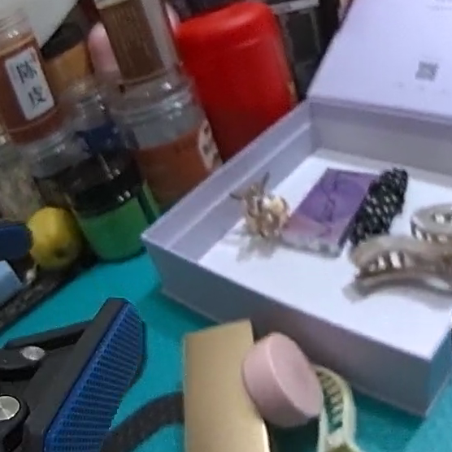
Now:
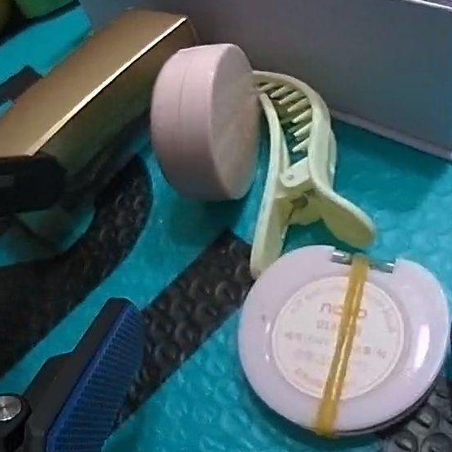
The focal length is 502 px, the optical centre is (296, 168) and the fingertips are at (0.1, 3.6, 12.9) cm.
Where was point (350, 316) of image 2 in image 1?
out of view
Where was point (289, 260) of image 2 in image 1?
out of view
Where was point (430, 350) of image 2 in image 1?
out of view
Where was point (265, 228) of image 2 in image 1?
out of view
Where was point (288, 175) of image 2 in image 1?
[331, 438]
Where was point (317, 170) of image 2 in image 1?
[348, 435]
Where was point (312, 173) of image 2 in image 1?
[345, 438]
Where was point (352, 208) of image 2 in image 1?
out of view
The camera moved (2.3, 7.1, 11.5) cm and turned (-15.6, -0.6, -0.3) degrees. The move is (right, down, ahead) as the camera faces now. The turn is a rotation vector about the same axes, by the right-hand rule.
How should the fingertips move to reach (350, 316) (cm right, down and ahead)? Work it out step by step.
Same point in image 1: out of view, so can't triangulate
Depth ≈ 12.3 cm
Right of the camera ≈ 1.4 cm
Down from the camera ≈ 3.8 cm
From the fingertips = (right, down, depth) - fingertips = (1.4, 3.8, 12.3) - (0.1, 3.6, 12.9) = (1.3, 0.2, -0.6) cm
Between the fingers? yes
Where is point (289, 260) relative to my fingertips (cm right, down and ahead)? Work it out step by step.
Same point in image 1: out of view, so can't triangulate
Depth ≈ 13.8 cm
Right of the camera = (x - centre x) · depth / focal length = (289 - 296) · 13.8 / 502 = -0.2 cm
Down from the camera = (y - centre y) · depth / focal length = (260 - 168) · 13.8 / 502 = 2.5 cm
From the fingertips = (right, down, depth) - fingertips = (-0.2, 2.5, 13.8) - (0.1, 3.6, 12.9) = (-0.3, -1.1, 0.9) cm
Between the fingers? maybe
